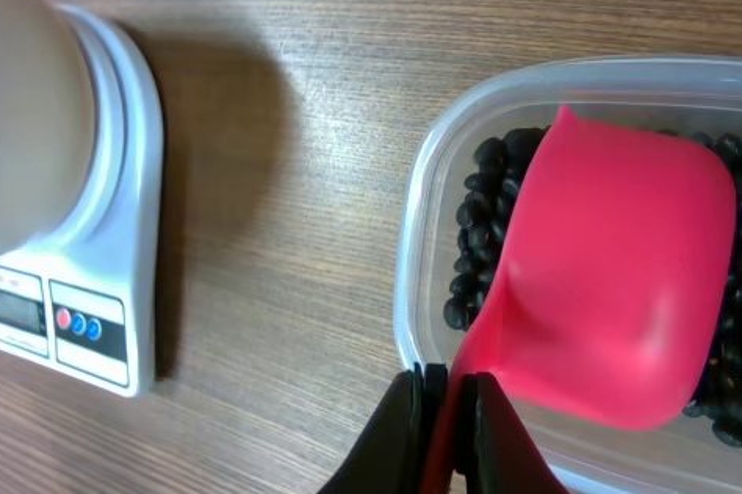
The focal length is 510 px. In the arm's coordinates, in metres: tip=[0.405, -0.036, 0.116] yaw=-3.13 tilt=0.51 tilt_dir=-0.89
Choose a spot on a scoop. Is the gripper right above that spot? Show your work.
Scoop: at (589, 335)
Spot straight below the gripper: (446, 397)
Error right in the picture ≈ 0.023 m
Error up in the picture ≈ 0.004 m
Picture right, in the arm's axes = (cos(yaw), sin(yaw)) = (cos(-3.13), sin(-3.13)) = (-1.000, -0.012)
Picture up, in the arm's axes = (-sin(yaw), cos(yaw)) = (0.012, -1.000)
Move = error right · picture right + error up · picture up = 0.023 · (-1.000, -0.012) + 0.004 · (0.012, -1.000) = (-0.023, -0.004) m
Target = tip + move = (0.405, -0.036) + (-0.023, -0.004) = (0.382, -0.040) m
Distance to move = √((-0.023)² + (-0.004)²) = 0.023 m
Lined up (within 0.02 m)? 0.023 ≥ 0.02, so no
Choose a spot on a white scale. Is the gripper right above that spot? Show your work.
White scale: at (64, 291)
Spot straight below the gripper: (446, 397)
Error right in the picture ≈ -0.283 m
Error up in the picture ≈ -0.020 m (measured in the arm's xy plane; from this camera angle, the point appears above the landing spot)
Picture right, in the arm's axes = (cos(yaw), sin(yaw)) = (cos(-3.13), sin(-3.13)) = (-1.000, -0.012)
Picture up, in the arm's axes = (-sin(yaw), cos(yaw)) = (0.012, -1.000)
Move = error right · picture right + error up · picture up = -0.283 · (-1.000, -0.012) + (-0.020) · (0.012, -1.000) = (0.283, 0.023) m
Target = tip + move = (0.405, -0.036) + (0.283, 0.023) = (0.688, -0.013) m
Distance to move = √(0.283² + 0.023²) = 0.284 m
Lined up (within 0.02 m)? 0.284 ≥ 0.02, so no
